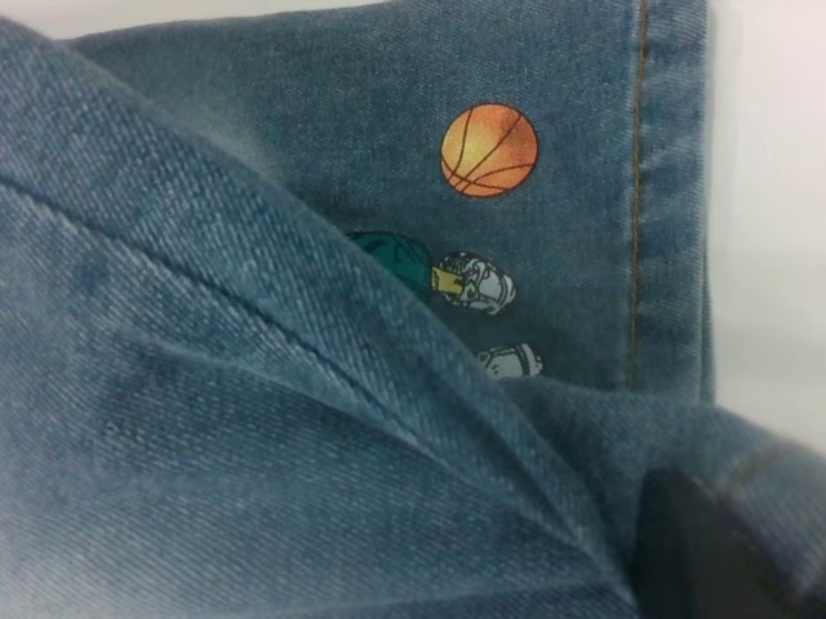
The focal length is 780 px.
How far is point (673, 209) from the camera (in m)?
0.24
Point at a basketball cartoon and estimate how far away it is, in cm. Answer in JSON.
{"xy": [488, 151], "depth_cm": 25.3}
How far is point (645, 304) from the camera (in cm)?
23.2
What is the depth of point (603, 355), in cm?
23.2
